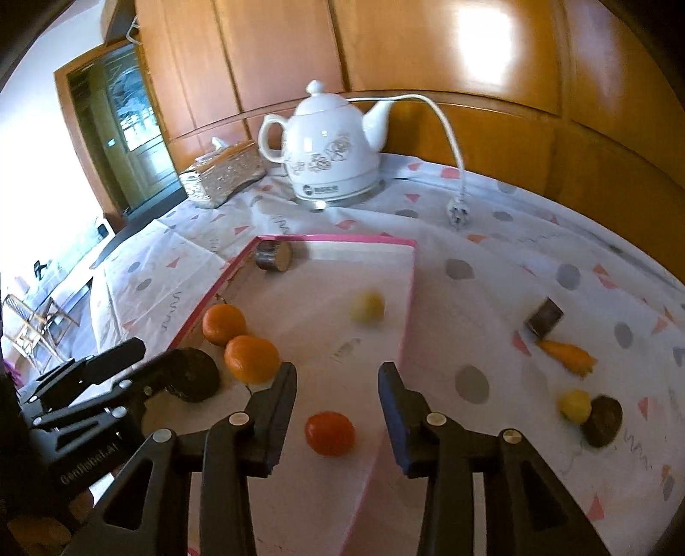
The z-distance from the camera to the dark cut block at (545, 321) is 16.3 cm.
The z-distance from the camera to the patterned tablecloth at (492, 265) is 23.1 cm.
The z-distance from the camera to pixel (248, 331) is 23.2 cm.
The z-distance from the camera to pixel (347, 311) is 23.0 cm.
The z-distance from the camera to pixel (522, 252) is 23.7 cm.
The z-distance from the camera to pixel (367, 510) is 12.0 cm.
